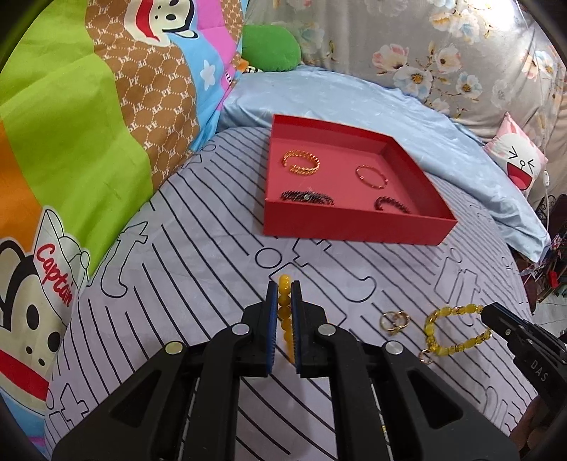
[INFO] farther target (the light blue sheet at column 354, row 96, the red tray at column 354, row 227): light blue sheet
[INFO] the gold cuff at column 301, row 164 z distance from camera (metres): 0.327
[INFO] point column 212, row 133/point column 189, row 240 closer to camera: point column 189, row 240
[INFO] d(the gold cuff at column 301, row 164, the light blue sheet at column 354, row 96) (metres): 0.529
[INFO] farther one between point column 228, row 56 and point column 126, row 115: point column 228, row 56
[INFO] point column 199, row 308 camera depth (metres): 0.166
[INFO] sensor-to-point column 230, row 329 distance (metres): 0.078
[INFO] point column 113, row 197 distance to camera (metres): 0.190
